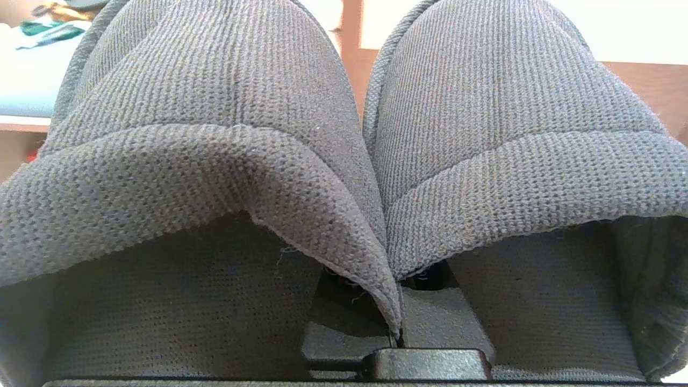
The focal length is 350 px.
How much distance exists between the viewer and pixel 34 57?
660 millimetres

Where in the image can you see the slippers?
(215, 107)

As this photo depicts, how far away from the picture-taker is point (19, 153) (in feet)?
2.743

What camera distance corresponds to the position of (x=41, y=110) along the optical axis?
0.673m

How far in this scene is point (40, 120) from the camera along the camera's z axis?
674 millimetres

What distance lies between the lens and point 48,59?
0.660 meters

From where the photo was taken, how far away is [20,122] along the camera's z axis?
2.200 feet

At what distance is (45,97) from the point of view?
0.662 meters
